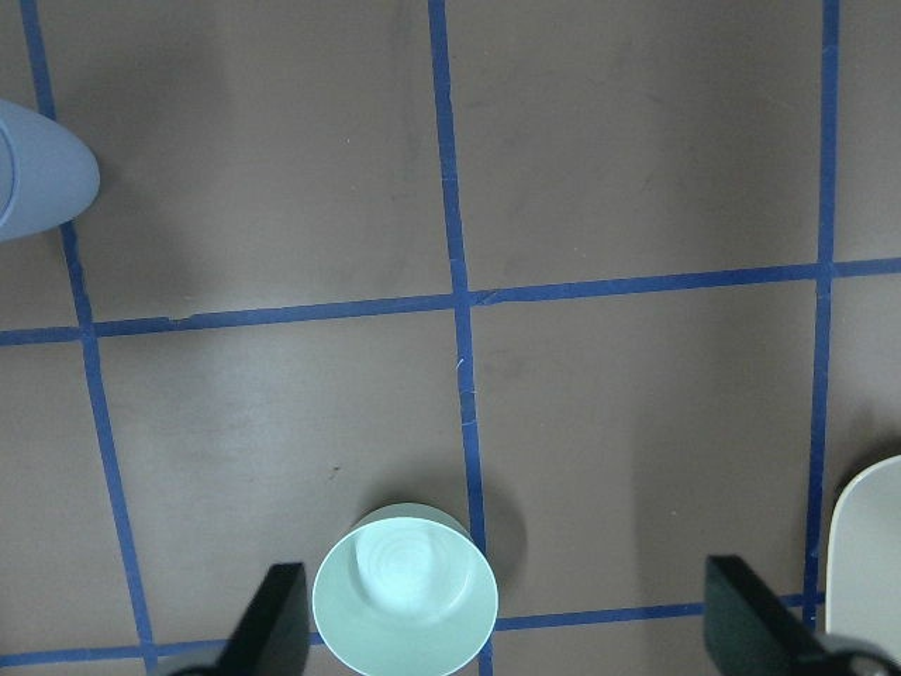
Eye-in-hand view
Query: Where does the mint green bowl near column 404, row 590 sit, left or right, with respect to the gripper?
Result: left
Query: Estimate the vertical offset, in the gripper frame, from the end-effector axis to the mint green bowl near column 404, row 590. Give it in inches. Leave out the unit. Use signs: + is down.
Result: 6.1
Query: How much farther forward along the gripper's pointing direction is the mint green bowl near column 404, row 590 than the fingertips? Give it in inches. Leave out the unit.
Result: 11.4
